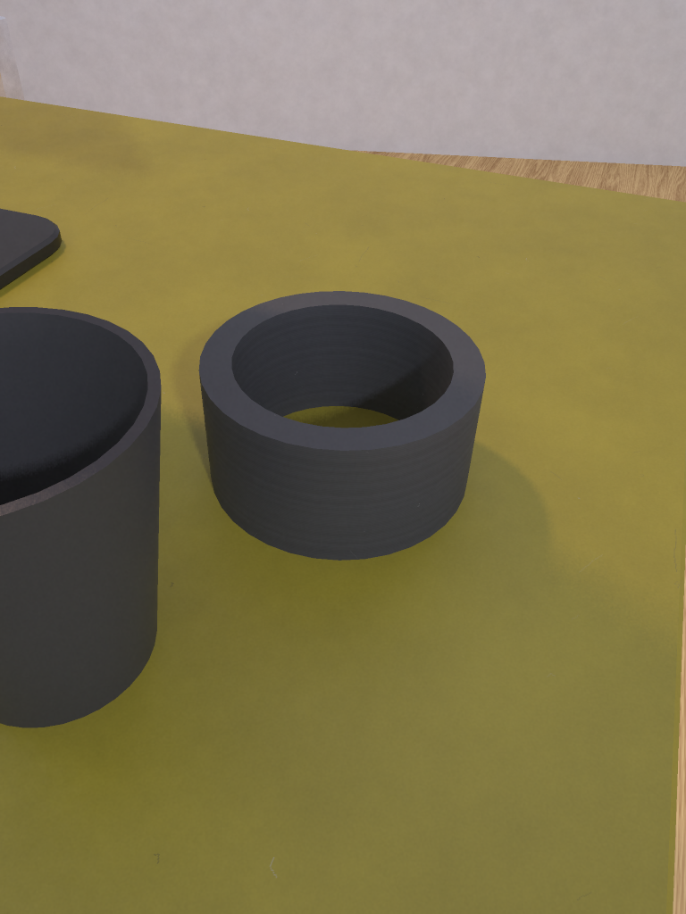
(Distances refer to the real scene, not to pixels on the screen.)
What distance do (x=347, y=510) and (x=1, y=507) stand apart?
0.117 meters

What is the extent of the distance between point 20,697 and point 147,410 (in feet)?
0.277

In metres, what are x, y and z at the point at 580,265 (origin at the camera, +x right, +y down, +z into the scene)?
(0.133, -0.108, 0.430)

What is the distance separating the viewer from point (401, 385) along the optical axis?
0.305 metres

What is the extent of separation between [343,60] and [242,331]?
286.5 cm

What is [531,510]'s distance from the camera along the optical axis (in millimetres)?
278

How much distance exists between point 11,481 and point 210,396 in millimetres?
64

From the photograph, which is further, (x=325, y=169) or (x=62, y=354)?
(x=325, y=169)

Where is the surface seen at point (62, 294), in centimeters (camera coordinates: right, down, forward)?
(-14.3, -8.2, 38.8)

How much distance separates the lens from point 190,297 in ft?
1.279

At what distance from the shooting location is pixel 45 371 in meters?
0.210

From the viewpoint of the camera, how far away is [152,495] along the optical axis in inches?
7.27

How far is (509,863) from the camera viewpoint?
18.4 cm

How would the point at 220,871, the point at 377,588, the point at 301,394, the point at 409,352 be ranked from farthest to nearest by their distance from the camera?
1. the point at 301,394
2. the point at 409,352
3. the point at 377,588
4. the point at 220,871

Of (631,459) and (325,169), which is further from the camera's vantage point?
(325,169)

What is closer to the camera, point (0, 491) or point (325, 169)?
point (0, 491)

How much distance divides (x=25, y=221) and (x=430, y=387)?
0.903ft

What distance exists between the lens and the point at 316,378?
0.312 metres

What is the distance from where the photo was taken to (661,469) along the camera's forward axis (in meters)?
0.297

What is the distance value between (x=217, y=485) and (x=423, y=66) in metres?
2.902

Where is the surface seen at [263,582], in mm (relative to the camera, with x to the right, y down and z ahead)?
(-26, 41, 248)

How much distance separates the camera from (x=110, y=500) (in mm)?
162

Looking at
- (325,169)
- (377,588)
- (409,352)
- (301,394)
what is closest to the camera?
(377,588)
